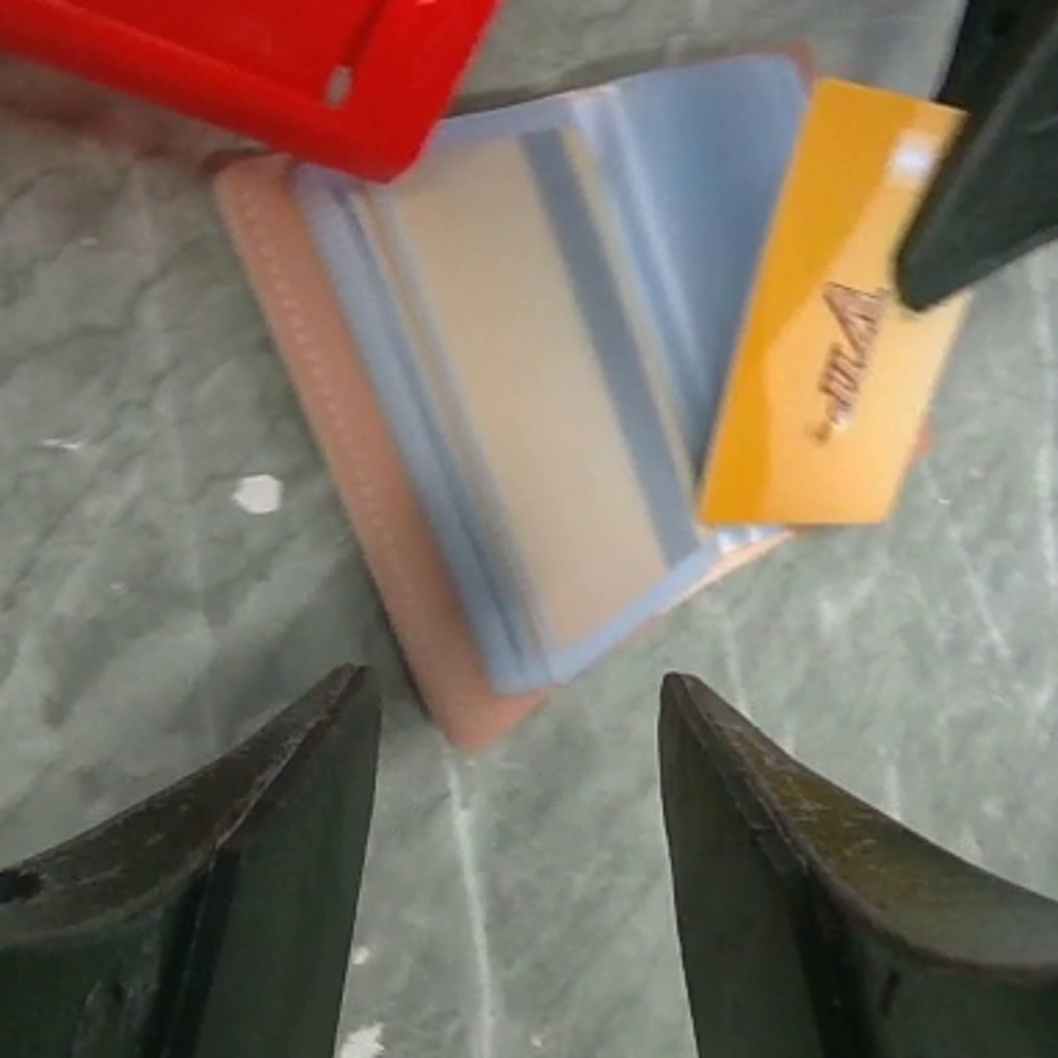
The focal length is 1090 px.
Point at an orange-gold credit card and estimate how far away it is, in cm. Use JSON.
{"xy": [835, 363], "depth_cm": 21.6}
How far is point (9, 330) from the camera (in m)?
0.15
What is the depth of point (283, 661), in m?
0.18
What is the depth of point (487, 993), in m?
0.20
